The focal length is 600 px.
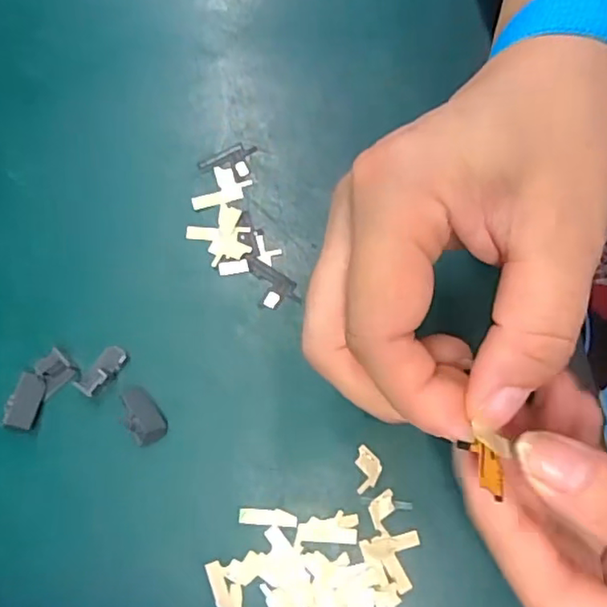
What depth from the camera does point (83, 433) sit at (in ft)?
0.776

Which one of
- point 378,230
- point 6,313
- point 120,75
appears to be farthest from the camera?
point 120,75

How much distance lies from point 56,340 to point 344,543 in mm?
140

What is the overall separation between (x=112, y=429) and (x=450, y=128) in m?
0.171

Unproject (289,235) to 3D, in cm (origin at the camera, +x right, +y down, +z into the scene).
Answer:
(-0.6, -2.9, 25.5)

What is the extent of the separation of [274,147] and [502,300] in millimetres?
152

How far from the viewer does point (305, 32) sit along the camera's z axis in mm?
279

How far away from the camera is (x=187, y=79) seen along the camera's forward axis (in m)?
0.274

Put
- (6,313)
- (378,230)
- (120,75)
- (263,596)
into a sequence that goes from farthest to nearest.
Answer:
(120,75) > (6,313) > (263,596) > (378,230)

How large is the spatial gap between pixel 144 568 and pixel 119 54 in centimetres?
22.5

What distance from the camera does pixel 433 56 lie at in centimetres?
27.1

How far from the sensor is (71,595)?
224 mm

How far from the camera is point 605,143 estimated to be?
0.463 feet

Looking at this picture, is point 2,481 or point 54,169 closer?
point 2,481

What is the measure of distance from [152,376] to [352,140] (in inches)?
5.26

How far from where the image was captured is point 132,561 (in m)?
0.226

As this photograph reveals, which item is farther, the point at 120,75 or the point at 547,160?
the point at 120,75

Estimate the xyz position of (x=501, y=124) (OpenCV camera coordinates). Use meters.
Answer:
(0.046, -0.042, 0.139)

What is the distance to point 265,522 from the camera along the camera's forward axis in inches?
8.98

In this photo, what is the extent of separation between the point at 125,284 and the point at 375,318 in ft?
0.471

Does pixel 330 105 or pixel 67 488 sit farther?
pixel 330 105

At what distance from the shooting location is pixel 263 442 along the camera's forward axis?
0.769ft

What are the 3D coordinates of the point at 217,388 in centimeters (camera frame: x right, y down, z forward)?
(-3.4, 3.4, 23.7)
